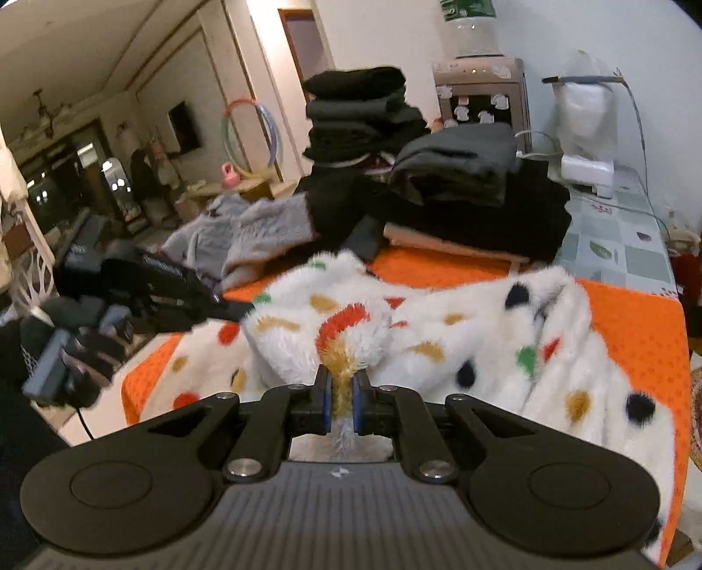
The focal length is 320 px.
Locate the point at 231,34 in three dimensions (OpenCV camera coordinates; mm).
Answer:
(-1023, -2450, 2243)

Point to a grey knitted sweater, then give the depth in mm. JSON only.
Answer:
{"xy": [259, 232], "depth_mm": 587}

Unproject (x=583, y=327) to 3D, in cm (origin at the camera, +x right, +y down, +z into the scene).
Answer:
(24.9, 3.4, 26.7)

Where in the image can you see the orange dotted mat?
[636,324]

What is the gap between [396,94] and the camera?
602 mm

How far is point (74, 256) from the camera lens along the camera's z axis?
21.5 centimetres

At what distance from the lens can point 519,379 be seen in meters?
0.256

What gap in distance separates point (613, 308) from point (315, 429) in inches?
18.88

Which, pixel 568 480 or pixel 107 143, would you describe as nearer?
pixel 568 480

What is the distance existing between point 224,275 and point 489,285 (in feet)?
1.681

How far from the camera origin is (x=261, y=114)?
2701mm

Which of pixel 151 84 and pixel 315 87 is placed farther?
pixel 151 84

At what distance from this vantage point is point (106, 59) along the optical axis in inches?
99.40

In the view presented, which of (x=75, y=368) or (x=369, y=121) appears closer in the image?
(x=75, y=368)

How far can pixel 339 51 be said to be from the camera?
45.17 inches

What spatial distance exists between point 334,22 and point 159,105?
3.871 m

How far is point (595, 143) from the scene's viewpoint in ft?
1.820

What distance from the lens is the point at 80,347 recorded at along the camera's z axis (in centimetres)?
19.6

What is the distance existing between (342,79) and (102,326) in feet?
2.062
